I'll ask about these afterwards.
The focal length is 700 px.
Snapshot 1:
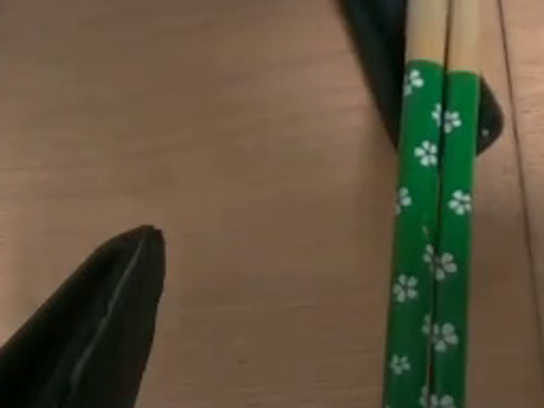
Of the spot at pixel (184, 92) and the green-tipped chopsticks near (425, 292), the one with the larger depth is the spot at pixel (184, 92).
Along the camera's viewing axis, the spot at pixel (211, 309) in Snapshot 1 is 6 inches out.
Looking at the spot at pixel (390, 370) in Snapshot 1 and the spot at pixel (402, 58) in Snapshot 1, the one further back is the spot at pixel (402, 58) in Snapshot 1.
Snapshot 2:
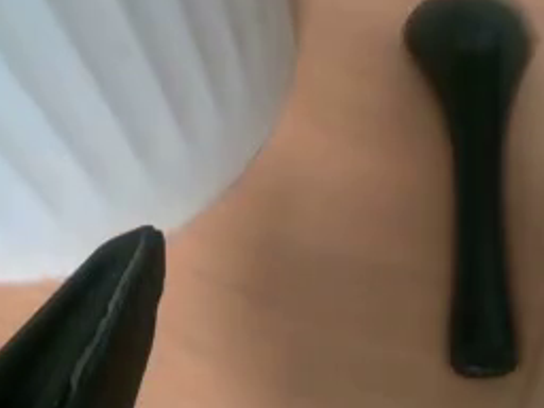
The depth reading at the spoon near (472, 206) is 8 inches.
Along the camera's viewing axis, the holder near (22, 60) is 6 inches out.
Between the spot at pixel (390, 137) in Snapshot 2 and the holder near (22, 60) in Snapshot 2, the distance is 5 inches.
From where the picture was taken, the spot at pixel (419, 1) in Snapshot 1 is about 5 inches away.
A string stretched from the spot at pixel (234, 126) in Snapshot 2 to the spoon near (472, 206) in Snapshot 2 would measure 3 inches.
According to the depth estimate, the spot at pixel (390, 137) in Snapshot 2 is 10 inches from the camera.
